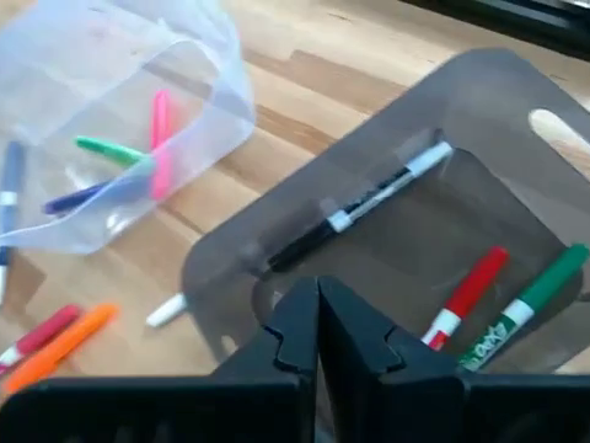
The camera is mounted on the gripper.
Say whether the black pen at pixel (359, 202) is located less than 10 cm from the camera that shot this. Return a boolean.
false

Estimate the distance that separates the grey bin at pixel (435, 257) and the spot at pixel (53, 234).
approx 23.8 cm

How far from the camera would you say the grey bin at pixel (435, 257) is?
24.6 cm.

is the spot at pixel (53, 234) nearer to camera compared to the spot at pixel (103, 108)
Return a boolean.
true

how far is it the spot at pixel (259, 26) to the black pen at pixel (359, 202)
Close to 17.7 cm.

